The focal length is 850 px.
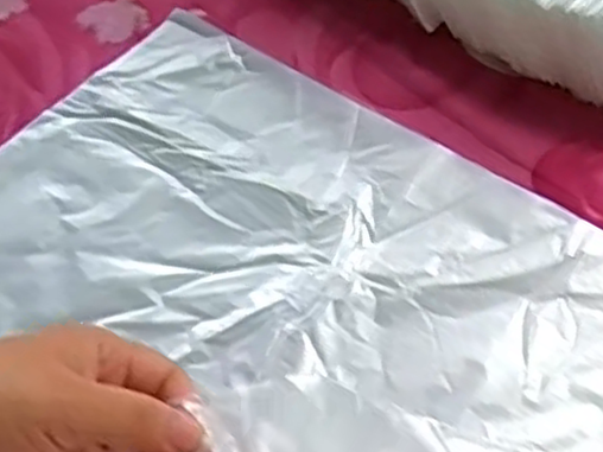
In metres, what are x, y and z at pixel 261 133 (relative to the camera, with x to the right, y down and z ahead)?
(-0.021, -0.050, 0.462)

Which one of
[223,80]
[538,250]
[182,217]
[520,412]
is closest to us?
[520,412]

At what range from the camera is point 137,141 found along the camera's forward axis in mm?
467

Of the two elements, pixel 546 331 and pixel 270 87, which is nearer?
pixel 546 331

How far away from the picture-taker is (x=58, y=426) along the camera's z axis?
12.11 inches

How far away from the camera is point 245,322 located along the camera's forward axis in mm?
395

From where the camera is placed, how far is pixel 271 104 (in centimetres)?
47.0

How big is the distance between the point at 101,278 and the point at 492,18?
24.4 centimetres

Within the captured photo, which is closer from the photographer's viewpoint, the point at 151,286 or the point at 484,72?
the point at 151,286

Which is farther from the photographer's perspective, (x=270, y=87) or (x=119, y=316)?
(x=270, y=87)

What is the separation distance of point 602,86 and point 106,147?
0.27 meters

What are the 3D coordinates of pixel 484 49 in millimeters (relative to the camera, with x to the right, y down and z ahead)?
(106, -103, 481)

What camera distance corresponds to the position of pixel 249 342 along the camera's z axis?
0.39m

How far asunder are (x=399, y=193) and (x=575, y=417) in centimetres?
13.6

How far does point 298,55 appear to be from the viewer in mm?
493

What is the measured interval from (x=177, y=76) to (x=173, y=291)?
139 mm

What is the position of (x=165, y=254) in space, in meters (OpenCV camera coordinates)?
(-0.063, 0.013, 0.425)

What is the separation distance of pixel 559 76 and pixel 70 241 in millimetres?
266

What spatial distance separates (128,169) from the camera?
0.46 meters

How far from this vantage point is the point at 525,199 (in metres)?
0.41

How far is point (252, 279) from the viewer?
0.41 m

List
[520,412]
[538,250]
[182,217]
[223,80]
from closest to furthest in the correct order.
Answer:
1. [520,412]
2. [538,250]
3. [182,217]
4. [223,80]

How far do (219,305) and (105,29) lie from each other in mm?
206
